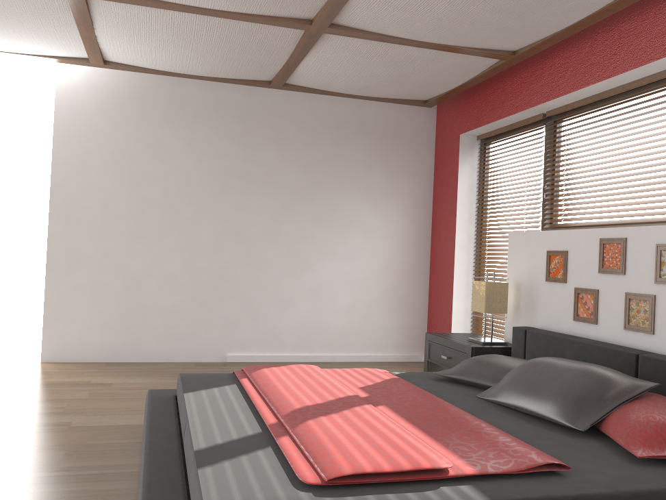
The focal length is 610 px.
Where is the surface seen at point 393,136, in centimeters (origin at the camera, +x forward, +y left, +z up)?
(575, -57, 107)

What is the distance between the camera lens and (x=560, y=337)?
3499mm

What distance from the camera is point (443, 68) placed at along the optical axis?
435 cm

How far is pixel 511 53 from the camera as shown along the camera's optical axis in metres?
4.06

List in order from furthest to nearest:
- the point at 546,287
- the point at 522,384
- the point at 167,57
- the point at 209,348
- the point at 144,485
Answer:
the point at 209,348, the point at 167,57, the point at 546,287, the point at 522,384, the point at 144,485

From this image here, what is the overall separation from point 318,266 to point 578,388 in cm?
327

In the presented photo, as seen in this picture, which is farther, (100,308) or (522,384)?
(100,308)

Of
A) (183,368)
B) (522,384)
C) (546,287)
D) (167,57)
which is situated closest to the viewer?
(522,384)

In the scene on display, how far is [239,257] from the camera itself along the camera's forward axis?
5350mm

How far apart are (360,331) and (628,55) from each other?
3.22 meters

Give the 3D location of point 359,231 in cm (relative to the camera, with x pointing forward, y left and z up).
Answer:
(566, -24, 18)

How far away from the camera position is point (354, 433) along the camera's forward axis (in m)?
2.09

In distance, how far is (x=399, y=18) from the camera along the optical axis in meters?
3.46

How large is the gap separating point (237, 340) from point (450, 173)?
2.43 meters

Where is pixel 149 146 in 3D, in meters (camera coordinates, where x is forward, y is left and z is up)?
(5.14, 1.56, 0.88)

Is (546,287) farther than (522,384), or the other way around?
(546,287)

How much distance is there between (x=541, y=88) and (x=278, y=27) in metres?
1.88

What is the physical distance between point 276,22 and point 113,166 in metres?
2.16

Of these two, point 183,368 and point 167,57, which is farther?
point 183,368

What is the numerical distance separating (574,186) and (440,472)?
2.99 m

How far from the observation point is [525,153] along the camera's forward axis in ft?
15.9

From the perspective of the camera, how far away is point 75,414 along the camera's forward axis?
3460 millimetres

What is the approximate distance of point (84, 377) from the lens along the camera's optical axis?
4.44 m
